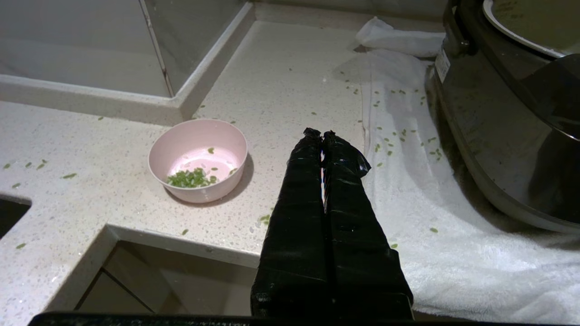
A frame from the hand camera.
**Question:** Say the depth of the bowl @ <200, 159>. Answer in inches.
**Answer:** 16.2 in.

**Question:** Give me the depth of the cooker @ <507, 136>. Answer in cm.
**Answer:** 29.1 cm.

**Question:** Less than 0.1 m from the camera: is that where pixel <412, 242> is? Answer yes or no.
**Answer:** No.

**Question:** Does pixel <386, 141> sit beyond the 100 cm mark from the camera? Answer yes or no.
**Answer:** No.

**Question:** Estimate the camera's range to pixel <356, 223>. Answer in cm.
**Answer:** 8.8 cm.

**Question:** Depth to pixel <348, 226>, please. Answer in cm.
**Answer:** 8.7 cm.

